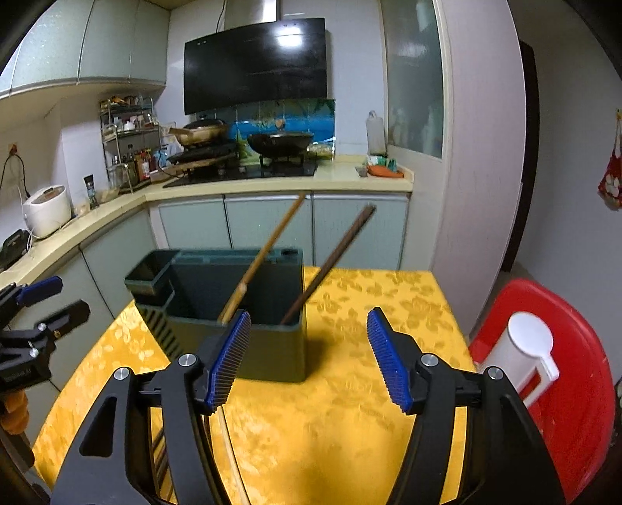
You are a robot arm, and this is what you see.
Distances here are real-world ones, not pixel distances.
What's the straight distance from pixel [327, 168] over to pixel [305, 413]? A rough figure will do. Answer: 104 centimeters
depth from camera for pixel [371, 380]
A rough figure will do. Answer: 28 centimeters
Pixel [137, 178] — depth? A rough figure will do. Answer: 109 centimeters
Could you estimate how far pixel [333, 382] is from the camera? A rough figure will do. Answer: 28 centimeters
